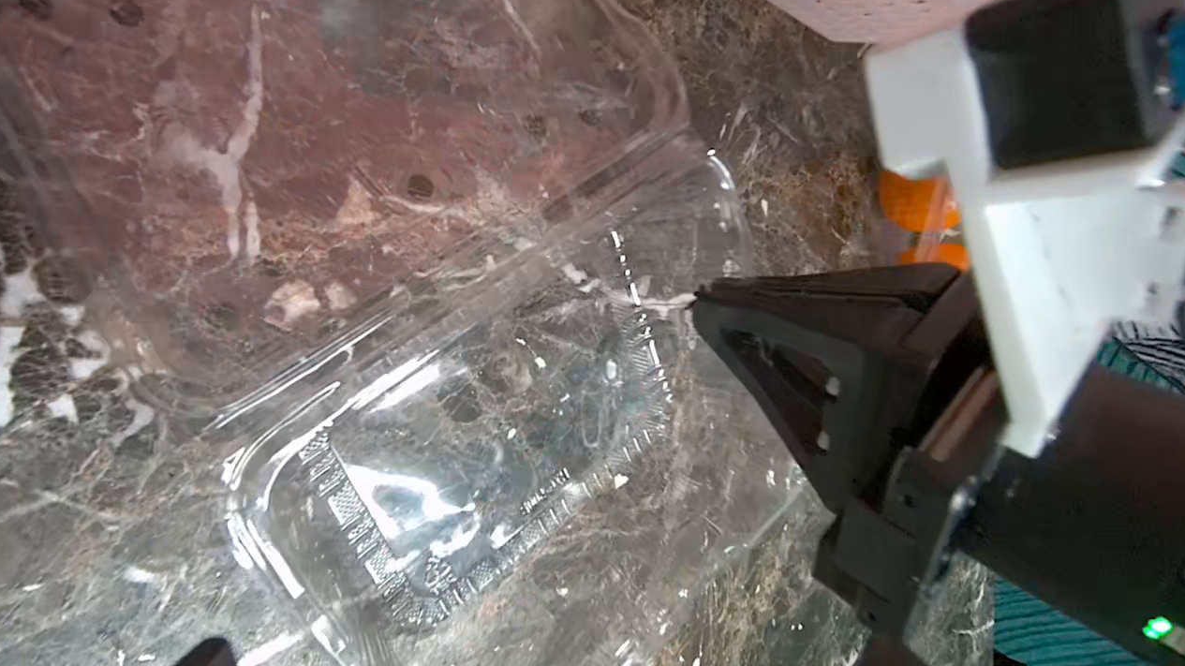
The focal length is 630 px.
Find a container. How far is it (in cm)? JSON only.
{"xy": [335, 120], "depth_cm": 20.4}
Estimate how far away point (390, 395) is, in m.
0.22
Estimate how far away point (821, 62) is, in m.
0.37
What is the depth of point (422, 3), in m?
0.22
